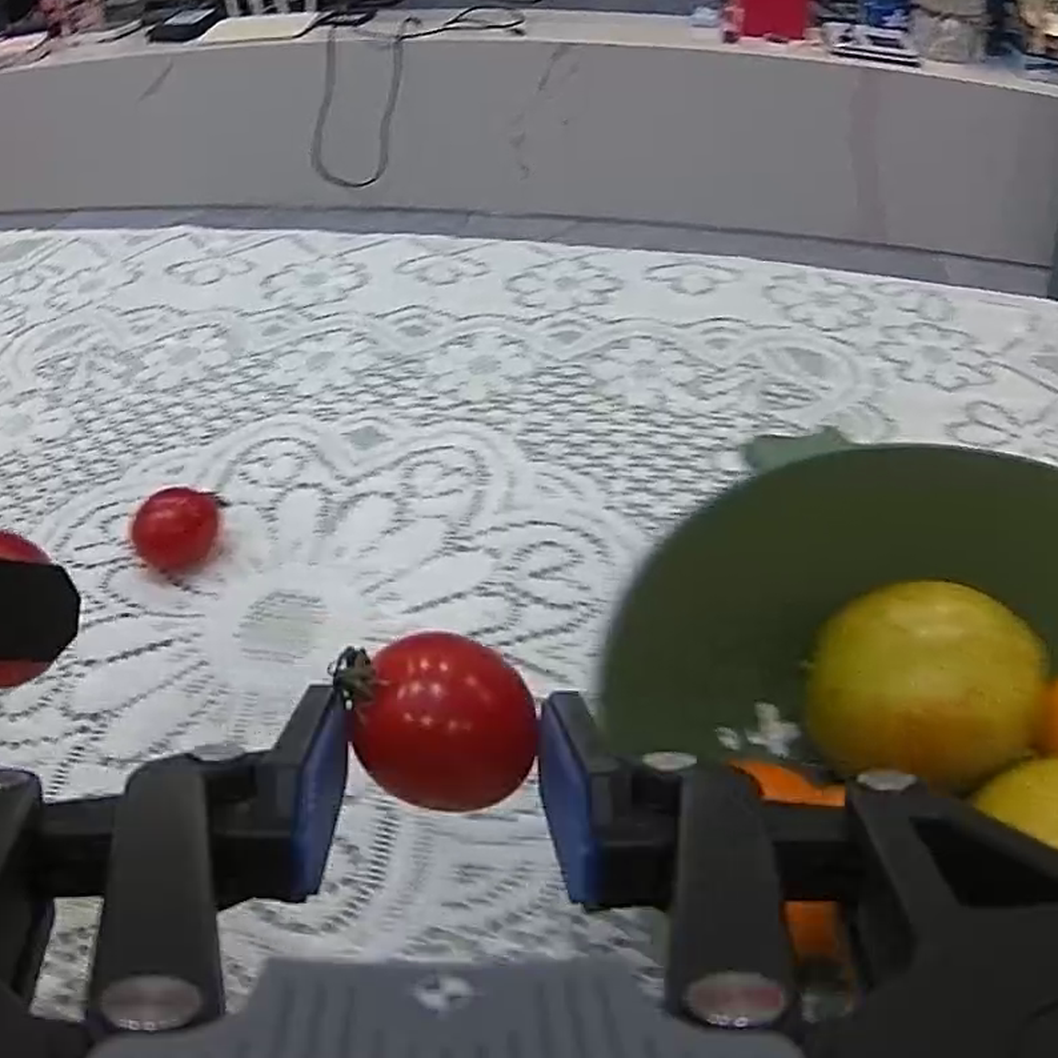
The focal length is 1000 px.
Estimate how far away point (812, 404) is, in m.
0.43
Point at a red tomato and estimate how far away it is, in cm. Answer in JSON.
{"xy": [443, 737], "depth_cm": 14.0}
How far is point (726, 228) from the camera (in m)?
1.55
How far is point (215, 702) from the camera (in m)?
0.31
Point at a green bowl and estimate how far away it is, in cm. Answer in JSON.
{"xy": [673, 592], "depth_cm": 24.0}
